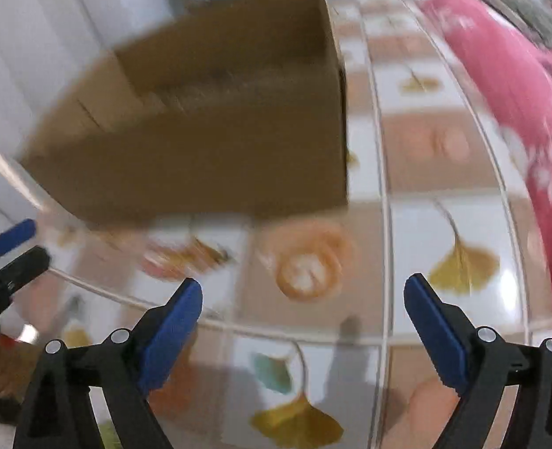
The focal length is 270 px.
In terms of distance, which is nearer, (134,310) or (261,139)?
(261,139)

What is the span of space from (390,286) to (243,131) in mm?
123

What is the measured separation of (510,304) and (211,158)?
0.652ft

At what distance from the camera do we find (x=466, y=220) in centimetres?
15.1

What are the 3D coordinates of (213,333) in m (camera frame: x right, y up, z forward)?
(-0.042, -0.071, 0.165)

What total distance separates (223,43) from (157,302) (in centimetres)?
28.2

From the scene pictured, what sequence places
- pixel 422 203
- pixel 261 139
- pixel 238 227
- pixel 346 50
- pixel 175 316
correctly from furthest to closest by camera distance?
pixel 346 50 > pixel 238 227 > pixel 422 203 > pixel 261 139 > pixel 175 316

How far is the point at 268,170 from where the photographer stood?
14.5cm

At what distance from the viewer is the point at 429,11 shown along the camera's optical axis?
360 mm

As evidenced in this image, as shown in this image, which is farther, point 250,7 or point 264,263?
point 250,7

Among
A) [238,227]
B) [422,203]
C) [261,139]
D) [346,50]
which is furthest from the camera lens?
[346,50]

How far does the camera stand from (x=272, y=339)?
15.6cm

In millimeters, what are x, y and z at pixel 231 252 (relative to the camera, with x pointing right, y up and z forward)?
(-32, -20, 193)

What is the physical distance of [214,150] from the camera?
133mm

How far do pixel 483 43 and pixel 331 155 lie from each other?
1.197 ft

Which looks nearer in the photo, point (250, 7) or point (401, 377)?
point (401, 377)

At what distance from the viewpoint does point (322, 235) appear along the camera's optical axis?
0.183m

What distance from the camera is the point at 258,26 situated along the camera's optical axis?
0.243 m

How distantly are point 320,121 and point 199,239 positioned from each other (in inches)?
5.30

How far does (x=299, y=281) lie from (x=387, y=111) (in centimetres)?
17.5

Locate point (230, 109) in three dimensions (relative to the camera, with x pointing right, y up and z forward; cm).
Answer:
(-2.1, 4.9, 10.9)

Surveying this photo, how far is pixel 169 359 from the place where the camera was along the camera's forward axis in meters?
0.082

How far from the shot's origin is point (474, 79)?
248 millimetres
